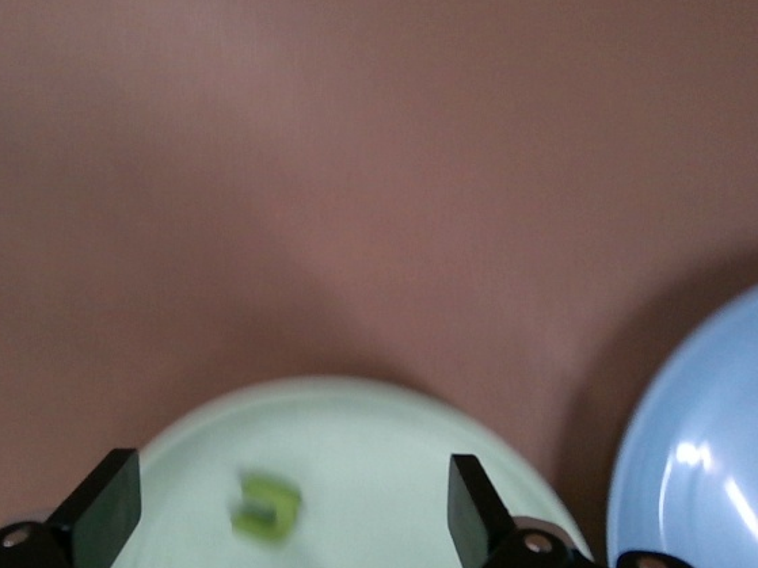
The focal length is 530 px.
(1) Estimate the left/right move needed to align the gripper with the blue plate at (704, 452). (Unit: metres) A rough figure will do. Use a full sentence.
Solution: I need to move sideways to line up with the blue plate at (704, 452), and the move is 0.15 metres right.
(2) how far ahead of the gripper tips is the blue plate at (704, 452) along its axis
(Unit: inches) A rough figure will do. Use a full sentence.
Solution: The approach depth from the fingertips to the blue plate at (704, 452) is about 1 inch.
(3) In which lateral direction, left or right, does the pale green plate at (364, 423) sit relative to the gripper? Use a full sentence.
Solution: Compared with the jaws, the pale green plate at (364, 423) is off to the right.
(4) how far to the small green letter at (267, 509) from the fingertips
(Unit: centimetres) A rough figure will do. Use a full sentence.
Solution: The gap between the jaw tips and the small green letter at (267, 509) is about 5 centimetres.
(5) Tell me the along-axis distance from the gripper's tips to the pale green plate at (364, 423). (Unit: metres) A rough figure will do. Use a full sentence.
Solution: For the fingertips to be even with the pale green plate at (364, 423), the arm must advance 0.04 metres.
